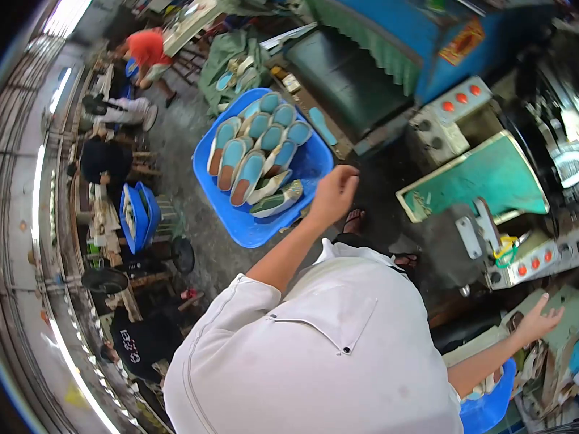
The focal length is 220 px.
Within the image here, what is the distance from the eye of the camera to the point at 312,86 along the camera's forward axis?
0.87 m

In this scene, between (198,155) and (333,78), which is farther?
(198,155)

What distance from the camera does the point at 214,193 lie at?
959mm

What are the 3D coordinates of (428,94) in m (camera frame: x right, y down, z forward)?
(0.441, -0.406, 0.533)

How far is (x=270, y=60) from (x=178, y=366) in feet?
3.97

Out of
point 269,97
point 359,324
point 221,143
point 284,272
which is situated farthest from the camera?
point 221,143

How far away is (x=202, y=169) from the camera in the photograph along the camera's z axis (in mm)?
962

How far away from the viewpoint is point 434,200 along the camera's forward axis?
0.65 meters

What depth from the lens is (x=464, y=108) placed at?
45.6cm

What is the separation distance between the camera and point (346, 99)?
0.76m

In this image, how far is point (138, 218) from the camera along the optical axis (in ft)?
5.41

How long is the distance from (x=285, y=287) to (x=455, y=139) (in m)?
0.65

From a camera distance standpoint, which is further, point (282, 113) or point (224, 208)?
point (224, 208)

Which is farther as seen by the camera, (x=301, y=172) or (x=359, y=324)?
(x=301, y=172)

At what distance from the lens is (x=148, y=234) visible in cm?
172.0

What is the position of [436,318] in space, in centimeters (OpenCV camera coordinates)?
(92.5, 65.8, 108.1)

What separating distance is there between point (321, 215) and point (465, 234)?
31.0cm

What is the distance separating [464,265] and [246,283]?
0.45 meters

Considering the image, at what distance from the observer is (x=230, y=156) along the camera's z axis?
0.88m

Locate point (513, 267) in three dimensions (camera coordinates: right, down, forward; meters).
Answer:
(0.713, 0.163, 0.420)

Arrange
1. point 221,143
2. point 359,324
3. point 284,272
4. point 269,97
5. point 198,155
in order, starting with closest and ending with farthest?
point 359,324
point 284,272
point 269,97
point 221,143
point 198,155

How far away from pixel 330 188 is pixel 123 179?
2.28m

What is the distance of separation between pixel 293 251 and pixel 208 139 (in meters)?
0.78
